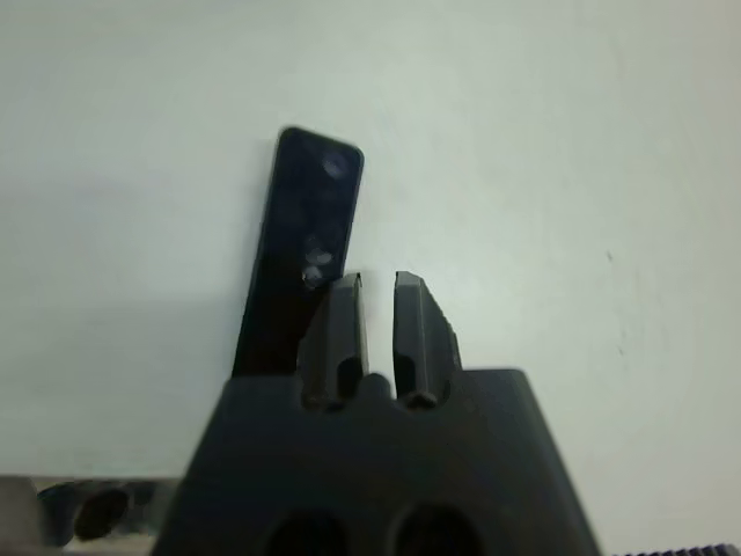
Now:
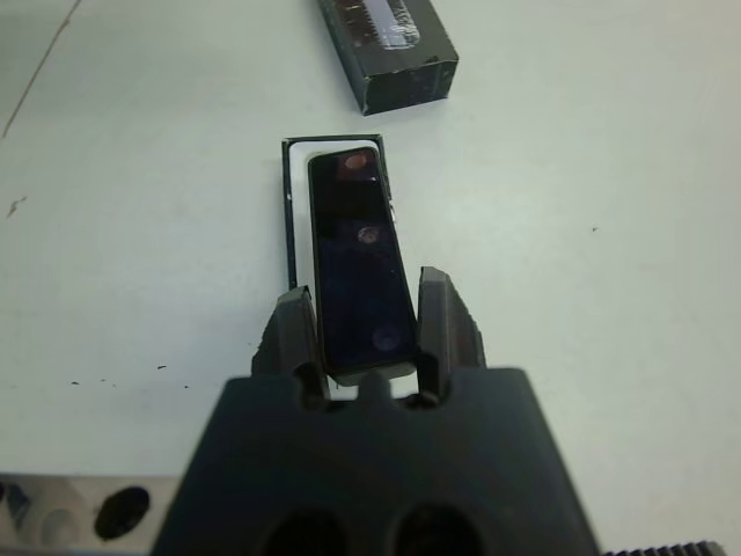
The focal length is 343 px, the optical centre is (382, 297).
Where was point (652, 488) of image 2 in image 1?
[584, 148]
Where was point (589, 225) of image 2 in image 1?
out of view
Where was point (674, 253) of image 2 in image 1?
out of view
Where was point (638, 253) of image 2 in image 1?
out of view
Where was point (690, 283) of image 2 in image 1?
out of view
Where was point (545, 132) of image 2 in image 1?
out of view
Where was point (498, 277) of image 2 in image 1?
out of view
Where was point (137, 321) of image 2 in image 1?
out of view
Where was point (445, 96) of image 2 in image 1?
out of view
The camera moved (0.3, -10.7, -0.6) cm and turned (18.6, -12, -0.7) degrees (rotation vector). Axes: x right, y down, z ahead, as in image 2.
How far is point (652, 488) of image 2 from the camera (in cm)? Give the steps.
Match in image 1: (584, 148)
Lens distortion: small
Without the rotation = (584, 148) rotated by (-18.6, 12, 0.7) degrees = (673, 258)
Disparity in y = 258 - 488 = -230 px
Pixels from centre = 258 - 297 = -39 px
Depth = (focal length × move down - pixels from centre × move ahead) / disparity = (343 × (-10.7) - (-39) × (-0.6)) / (-230) = (-3670.1 - 23.4) / (-230) = -3693.5 / (-230) = 16.1 cm
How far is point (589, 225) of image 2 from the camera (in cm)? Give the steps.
Match in image 1: out of view, so can't triangulate
Depth ≈ 19.5 cm
